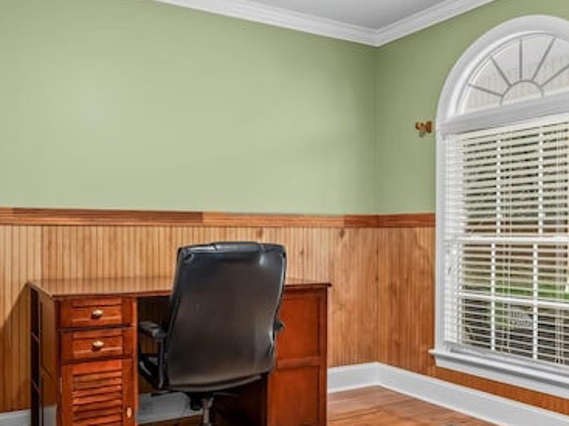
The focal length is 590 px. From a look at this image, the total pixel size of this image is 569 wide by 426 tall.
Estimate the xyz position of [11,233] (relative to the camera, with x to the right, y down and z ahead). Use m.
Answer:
(-1.46, 0.11, 3.05)

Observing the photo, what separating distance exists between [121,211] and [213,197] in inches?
23.9

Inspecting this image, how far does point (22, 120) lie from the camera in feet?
10.3

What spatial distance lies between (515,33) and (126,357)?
2.84m

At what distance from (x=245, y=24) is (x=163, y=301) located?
1.88 m

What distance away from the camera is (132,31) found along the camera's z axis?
349cm

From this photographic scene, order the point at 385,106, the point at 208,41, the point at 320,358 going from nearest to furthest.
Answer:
the point at 320,358
the point at 208,41
the point at 385,106

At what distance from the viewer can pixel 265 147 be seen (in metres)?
3.97

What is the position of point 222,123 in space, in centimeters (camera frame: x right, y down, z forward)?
(-40, -57, 379)

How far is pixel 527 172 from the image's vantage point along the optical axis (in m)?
3.52

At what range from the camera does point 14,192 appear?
3.08 m

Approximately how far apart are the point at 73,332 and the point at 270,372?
93 cm

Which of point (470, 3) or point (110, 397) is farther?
point (470, 3)

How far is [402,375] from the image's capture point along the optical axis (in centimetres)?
417

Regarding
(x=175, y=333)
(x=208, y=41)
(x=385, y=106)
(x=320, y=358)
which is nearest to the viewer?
(x=175, y=333)

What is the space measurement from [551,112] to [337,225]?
1529 mm

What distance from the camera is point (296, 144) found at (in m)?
4.11

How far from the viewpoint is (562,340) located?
329cm

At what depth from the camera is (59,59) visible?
128 inches

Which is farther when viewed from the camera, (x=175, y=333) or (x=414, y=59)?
(x=414, y=59)

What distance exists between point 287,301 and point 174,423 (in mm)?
1123

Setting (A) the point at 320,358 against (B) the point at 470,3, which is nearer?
(A) the point at 320,358

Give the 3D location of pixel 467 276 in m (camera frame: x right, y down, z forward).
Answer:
(1.17, 0.42, 3.87)
